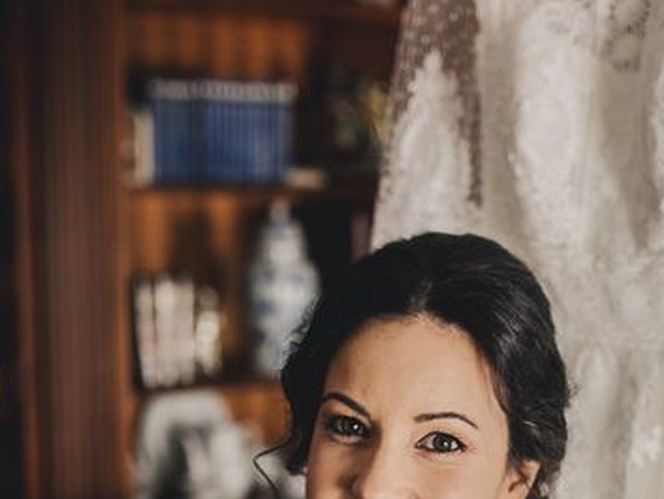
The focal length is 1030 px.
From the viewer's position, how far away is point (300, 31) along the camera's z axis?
3027mm

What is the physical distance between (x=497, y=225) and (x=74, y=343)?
3.87ft

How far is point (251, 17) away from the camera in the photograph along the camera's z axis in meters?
2.91

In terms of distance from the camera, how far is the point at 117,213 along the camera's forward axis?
95.3 inches

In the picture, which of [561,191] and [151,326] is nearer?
[561,191]

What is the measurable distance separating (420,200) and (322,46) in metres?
1.51

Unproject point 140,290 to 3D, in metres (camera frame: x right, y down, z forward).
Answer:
(-0.48, 0.10, 2.62)

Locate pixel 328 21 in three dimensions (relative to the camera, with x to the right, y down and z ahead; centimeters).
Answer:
(-1, -67, 303)

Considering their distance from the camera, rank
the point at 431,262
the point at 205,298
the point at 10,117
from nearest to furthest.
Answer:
the point at 431,262 < the point at 10,117 < the point at 205,298

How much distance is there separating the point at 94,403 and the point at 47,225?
0.43 metres

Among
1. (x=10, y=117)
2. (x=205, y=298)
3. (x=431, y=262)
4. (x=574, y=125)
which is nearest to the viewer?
(x=431, y=262)

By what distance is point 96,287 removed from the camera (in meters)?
2.41

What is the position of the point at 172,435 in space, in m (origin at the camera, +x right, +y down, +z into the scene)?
(-0.43, 0.49, 2.82)

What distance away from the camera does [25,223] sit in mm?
2341

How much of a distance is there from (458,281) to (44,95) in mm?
1452

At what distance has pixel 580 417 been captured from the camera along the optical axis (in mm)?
1506

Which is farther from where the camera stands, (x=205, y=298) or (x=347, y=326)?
(x=205, y=298)

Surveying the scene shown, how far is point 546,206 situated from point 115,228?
122cm

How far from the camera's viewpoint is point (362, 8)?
9.17 feet

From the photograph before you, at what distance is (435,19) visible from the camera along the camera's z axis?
5.42ft

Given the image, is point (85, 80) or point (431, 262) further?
point (85, 80)

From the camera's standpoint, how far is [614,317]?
149cm

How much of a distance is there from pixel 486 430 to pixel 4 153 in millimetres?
1588
